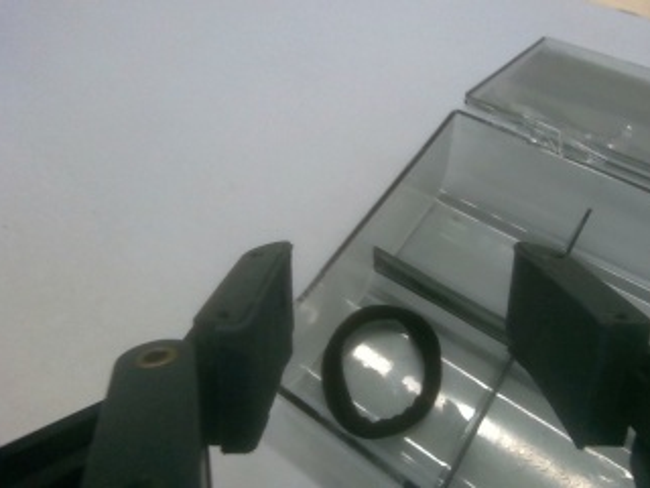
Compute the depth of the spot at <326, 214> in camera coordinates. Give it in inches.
8.0 inches
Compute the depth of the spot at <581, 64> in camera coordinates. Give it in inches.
9.2 inches
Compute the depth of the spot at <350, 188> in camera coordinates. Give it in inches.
8.3 inches
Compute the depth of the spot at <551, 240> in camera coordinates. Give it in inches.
7.0 inches
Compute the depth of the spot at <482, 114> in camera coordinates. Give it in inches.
6.5 inches
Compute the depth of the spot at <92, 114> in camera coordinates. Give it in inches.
10.3 inches
